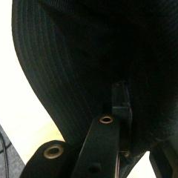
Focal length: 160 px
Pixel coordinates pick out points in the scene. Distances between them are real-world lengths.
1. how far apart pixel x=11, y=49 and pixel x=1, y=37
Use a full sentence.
In the real scene, pixel x=11, y=49 and pixel x=1, y=37 are separated by 2.9 cm, point to point.
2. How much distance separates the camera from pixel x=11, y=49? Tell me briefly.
The camera depth at pixel x=11, y=49 is 27.4 cm.
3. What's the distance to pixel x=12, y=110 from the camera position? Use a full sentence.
Relative to the camera, pixel x=12, y=110 sits at a depth of 26.1 cm.
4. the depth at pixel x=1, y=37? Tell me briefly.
Along the camera's viewing axis, pixel x=1, y=37 is 28.1 cm out.
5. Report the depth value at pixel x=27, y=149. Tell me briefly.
Measured from the camera, pixel x=27, y=149 is 24.9 cm away.
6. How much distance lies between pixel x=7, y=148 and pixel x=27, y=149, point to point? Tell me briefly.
The straight-line distance between pixel x=7, y=148 and pixel x=27, y=149 is 76.7 cm.
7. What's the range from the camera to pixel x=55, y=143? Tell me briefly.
Pixel x=55, y=143 sits 6.5 cm from the camera.
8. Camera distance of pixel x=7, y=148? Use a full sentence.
Relative to the camera, pixel x=7, y=148 sits at a depth of 90.5 cm.
